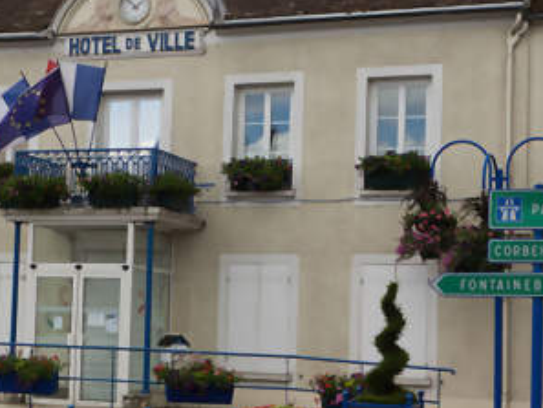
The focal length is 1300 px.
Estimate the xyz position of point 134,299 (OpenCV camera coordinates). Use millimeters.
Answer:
(-2003, 1393, 18966)

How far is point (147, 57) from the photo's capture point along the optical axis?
20486mm

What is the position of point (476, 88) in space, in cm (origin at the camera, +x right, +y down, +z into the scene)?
(292, -165, 1893)

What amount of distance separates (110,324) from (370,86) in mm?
5233

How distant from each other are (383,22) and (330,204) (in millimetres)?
2790

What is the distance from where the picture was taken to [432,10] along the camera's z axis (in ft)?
62.1

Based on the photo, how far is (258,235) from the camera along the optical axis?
777 inches

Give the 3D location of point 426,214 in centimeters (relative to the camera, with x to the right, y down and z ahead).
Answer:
(212, 15, 1805)

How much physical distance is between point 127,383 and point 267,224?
3202 mm

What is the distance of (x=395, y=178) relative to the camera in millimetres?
19113

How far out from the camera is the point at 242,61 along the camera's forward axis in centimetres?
2009

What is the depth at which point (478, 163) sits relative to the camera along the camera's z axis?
1877 centimetres

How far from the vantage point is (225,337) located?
64.7 ft

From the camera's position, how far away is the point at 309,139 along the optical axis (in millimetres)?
19674

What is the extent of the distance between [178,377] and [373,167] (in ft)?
14.0

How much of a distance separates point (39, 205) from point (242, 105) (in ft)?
11.8

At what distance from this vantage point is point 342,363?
61.0 ft

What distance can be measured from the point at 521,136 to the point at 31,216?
23.4 feet
